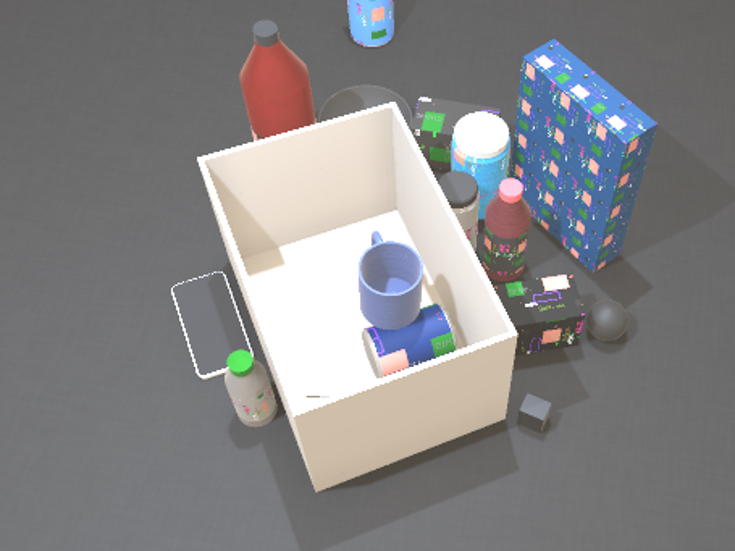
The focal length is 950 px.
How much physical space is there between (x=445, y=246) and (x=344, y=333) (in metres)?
0.201

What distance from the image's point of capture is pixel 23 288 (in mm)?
1385

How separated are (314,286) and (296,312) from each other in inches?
1.89

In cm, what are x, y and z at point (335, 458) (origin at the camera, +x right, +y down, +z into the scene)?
(-3.8, 21.6, 112.7)

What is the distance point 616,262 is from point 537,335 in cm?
20.5

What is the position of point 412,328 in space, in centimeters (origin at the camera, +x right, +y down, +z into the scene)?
(5.8, 6.8, 121.7)

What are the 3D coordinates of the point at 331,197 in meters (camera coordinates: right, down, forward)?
(-0.048, -0.108, 1.350)

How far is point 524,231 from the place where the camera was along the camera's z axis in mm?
1259

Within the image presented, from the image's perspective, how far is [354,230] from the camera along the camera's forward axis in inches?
55.38

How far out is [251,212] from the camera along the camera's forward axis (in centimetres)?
131.5

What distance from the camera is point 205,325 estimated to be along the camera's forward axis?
1324mm

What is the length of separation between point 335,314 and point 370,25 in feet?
1.735

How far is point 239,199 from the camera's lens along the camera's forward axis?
1.287 m

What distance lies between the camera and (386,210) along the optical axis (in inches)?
55.79

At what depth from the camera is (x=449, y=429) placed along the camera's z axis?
1.184m

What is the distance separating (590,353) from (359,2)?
0.684 metres

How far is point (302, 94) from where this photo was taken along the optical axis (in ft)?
4.132
